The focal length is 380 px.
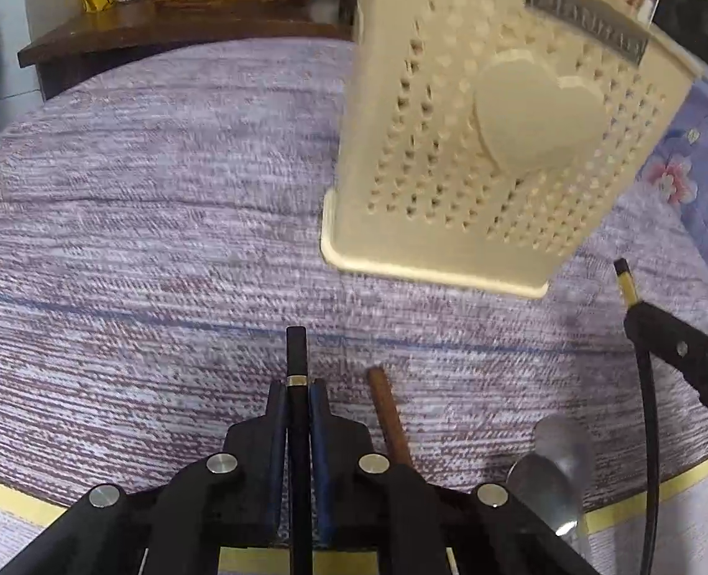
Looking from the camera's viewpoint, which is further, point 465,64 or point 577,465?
point 577,465

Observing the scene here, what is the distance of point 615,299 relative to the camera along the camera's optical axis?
221 millimetres

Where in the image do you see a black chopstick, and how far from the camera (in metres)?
(297,367), 0.129 metres

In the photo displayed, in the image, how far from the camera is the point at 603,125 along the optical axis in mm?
114

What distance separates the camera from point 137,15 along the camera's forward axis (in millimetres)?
499

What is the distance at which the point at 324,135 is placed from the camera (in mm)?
259

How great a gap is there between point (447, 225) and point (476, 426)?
3.43 inches

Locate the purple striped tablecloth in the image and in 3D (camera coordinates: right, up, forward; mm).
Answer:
(110,262), at (-116, 13, 155)

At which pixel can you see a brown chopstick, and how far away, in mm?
(388, 417), 139 mm

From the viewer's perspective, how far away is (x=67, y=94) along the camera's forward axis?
257mm

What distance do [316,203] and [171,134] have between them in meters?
0.124

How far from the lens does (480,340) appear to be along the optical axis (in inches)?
6.88

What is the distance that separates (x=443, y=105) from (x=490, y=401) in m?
0.121

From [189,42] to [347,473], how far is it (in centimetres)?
67.0

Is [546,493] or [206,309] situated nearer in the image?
[546,493]

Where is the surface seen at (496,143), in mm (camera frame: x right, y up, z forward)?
(54, 52, 127)

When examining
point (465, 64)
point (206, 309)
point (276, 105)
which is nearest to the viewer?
point (465, 64)

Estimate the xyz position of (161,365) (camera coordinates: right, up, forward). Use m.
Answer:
(-0.075, -0.031, 0.133)

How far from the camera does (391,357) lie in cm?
15.9

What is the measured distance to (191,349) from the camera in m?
0.141
